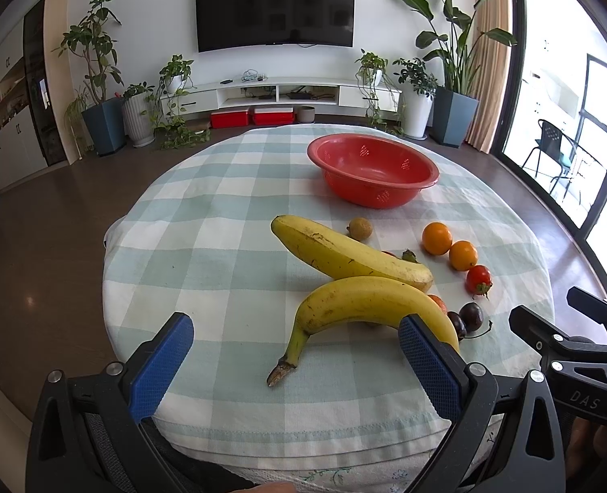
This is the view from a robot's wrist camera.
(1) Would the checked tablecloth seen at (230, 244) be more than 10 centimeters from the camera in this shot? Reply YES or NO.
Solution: YES.
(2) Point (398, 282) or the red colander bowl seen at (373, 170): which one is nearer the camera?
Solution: Point (398, 282).
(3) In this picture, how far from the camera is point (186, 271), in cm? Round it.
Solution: 24 centimeters.
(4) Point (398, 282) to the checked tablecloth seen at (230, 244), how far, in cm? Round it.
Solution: 18 centimeters.
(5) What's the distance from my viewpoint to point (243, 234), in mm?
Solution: 283 millimeters.
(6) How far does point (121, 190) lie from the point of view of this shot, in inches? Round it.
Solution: 50 inches.
